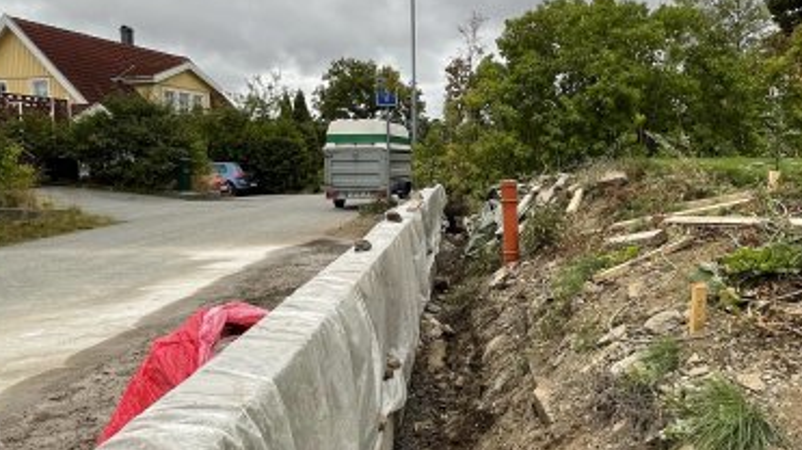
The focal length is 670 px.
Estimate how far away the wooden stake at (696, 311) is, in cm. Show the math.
Edges: (699, 281), (695, 334)
Real size ≈ 30.3 cm
Apparent size = √((699 - 695)² + (334 - 281)²) = 53 px
Distance = focal length × real size / apparent size = 670 × 30.3 / 53 = 383.0 cm
